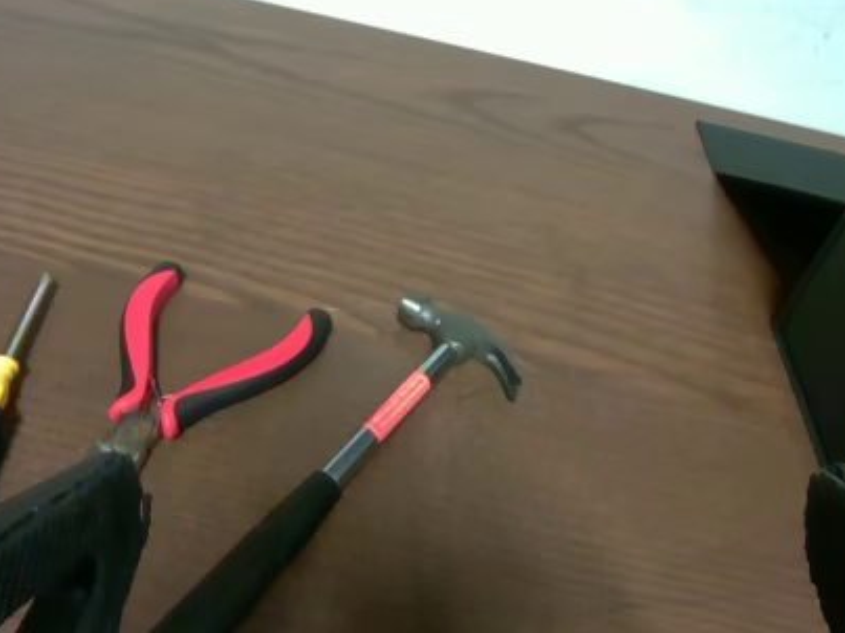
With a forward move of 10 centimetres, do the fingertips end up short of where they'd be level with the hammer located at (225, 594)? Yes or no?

no

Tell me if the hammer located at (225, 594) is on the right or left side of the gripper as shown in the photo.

left

